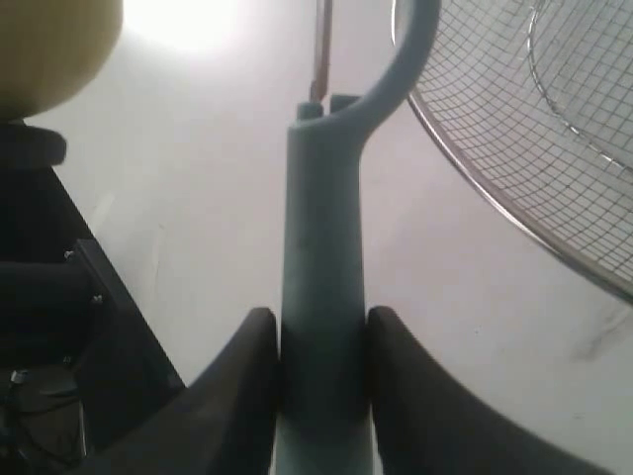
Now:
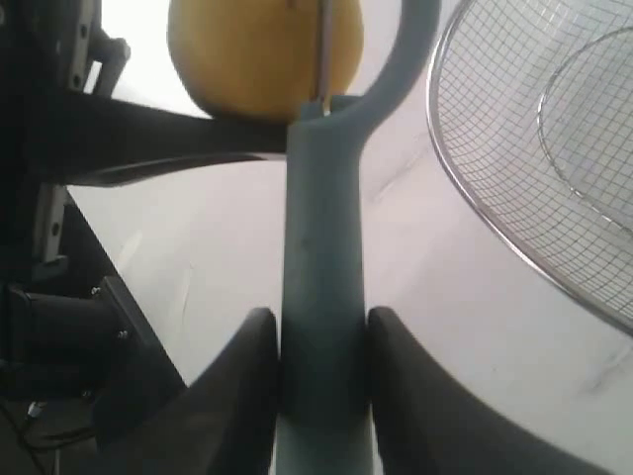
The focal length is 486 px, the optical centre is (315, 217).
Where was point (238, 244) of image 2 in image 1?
[208, 201]
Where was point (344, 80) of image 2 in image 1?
moved
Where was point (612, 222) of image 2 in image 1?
[613, 161]
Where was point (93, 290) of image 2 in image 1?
[66, 254]
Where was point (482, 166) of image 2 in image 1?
[459, 103]
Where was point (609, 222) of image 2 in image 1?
[609, 161]
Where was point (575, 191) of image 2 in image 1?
[570, 126]
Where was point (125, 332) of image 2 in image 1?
[99, 297]
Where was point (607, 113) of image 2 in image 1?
[610, 30]
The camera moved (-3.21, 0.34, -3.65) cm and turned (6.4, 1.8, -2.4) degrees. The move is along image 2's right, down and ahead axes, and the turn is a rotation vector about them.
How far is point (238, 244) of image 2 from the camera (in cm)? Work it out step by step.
Same point in image 1: (208, 201)
Lens distortion: small
Without the rotation = (208, 201) rotated by (-6.4, -1.8, 2.4) degrees = (191, 251)
Shift in x = 191 - 238 = -47 px
Pixels from centre = 191 - 315 = -124 px
Depth = (focal length × move right - pixels from centre × move ahead) / shift = (486 × (-3.21) - (-124) × (-3.65)) / (-47) = (-1560.06 - 452.6) / (-47) = -2012.66 / (-47) = 42.8 cm
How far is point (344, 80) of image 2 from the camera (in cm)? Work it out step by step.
Same point in image 1: it moved, so can't triangulate
Depth ≈ 13.7 cm
